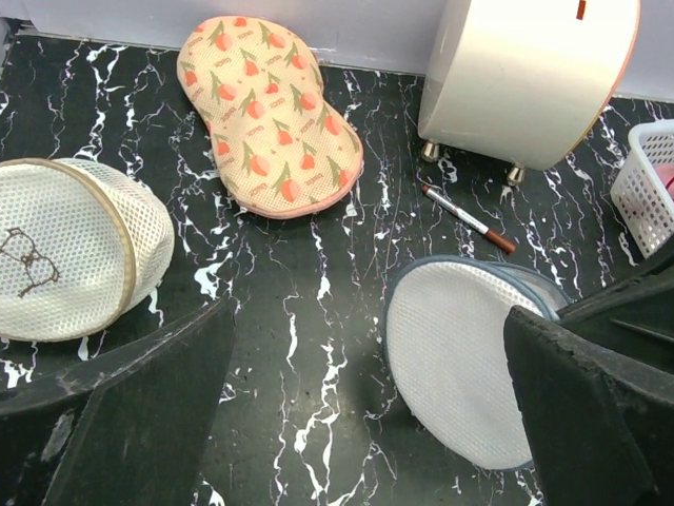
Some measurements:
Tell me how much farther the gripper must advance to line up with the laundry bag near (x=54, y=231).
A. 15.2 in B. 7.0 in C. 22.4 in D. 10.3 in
B
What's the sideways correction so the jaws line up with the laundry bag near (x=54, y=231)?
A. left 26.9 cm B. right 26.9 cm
A
